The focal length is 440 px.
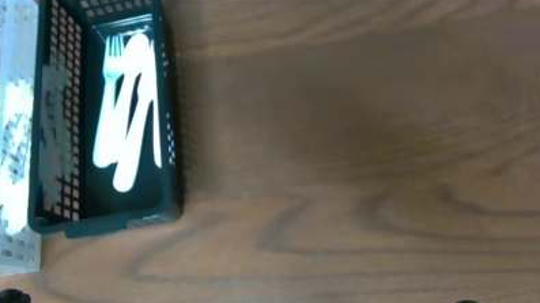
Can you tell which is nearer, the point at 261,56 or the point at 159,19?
the point at 159,19

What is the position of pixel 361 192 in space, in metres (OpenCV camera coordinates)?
(0.087, 0.040, 0.431)

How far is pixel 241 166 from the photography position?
1.483 ft

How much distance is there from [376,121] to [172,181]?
213mm

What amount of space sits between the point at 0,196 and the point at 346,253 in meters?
0.326

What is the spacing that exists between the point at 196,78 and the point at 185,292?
0.766 ft

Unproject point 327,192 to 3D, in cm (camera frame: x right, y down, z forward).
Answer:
(5.5, 4.0, 43.4)

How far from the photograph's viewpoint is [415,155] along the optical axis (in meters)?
0.440

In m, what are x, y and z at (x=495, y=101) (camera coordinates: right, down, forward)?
(0.221, -0.049, 0.453)

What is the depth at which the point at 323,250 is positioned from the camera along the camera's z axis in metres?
0.414

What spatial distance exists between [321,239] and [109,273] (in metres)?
0.211

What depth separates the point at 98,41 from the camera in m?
0.525

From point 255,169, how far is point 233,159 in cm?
2.5

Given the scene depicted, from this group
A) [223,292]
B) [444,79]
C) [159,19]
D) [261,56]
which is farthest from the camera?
[261,56]

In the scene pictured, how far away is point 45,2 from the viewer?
45.1cm

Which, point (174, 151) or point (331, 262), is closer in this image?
point (331, 262)

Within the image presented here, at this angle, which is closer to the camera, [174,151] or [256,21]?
[174,151]

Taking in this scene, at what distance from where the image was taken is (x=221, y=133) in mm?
468

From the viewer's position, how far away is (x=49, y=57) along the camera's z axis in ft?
1.445

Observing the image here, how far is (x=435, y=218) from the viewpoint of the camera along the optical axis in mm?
416

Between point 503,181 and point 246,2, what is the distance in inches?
13.22

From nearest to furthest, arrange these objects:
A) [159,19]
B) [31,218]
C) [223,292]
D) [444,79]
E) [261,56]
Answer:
[31,218], [223,292], [159,19], [444,79], [261,56]

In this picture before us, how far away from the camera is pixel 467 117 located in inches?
17.71
